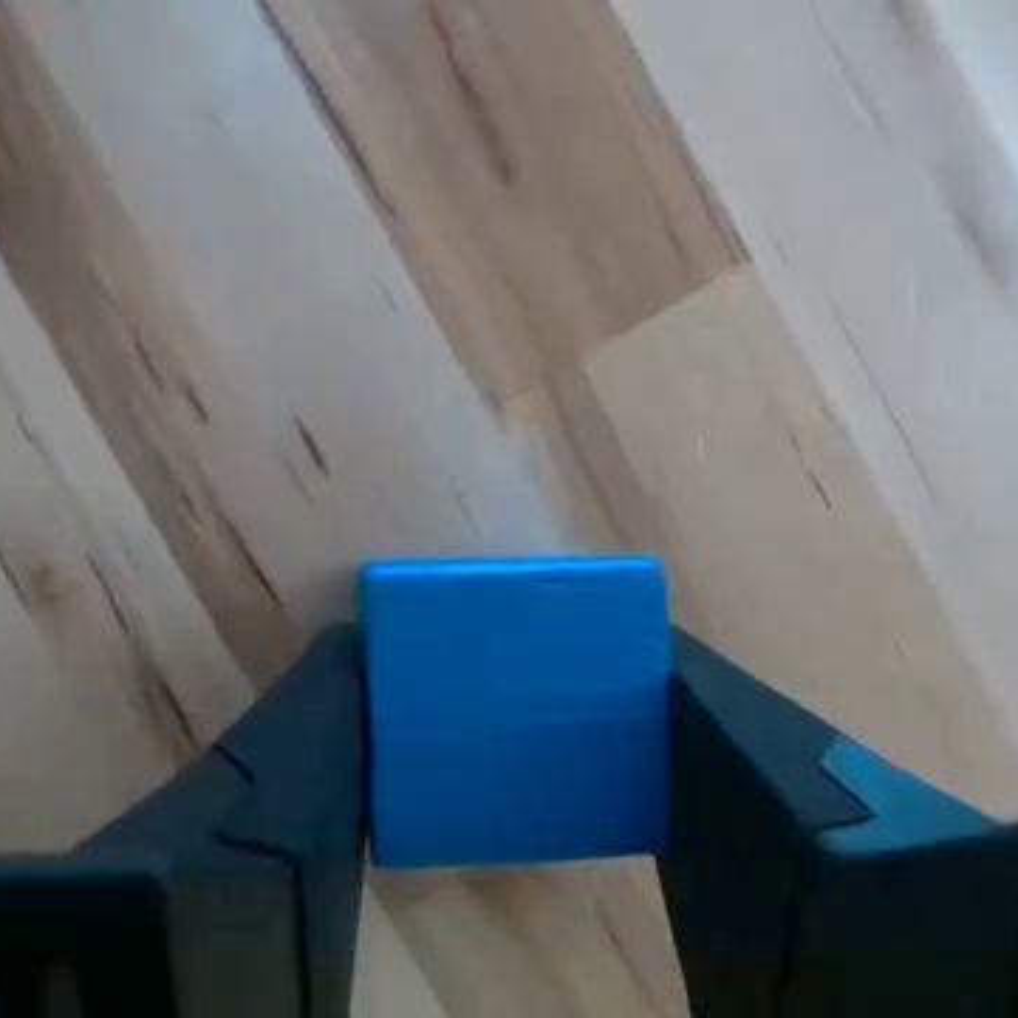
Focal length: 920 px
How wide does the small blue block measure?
2.9 cm.

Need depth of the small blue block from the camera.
9.1 cm.

